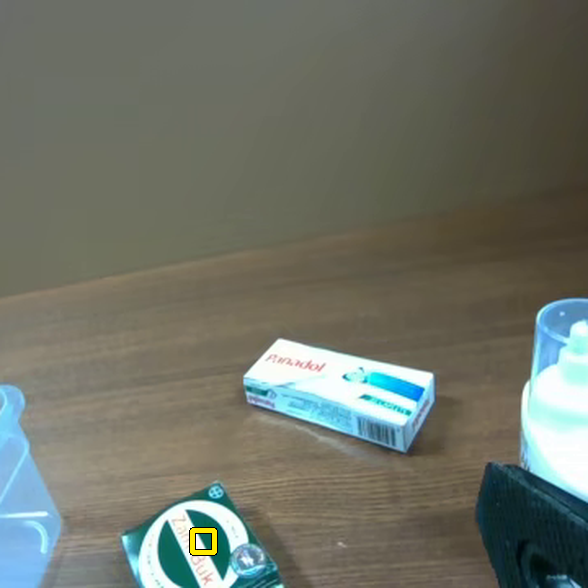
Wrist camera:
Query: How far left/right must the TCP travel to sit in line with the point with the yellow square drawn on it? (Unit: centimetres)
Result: Left by 1.8 cm.
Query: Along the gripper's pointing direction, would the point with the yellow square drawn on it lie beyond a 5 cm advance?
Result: Yes.
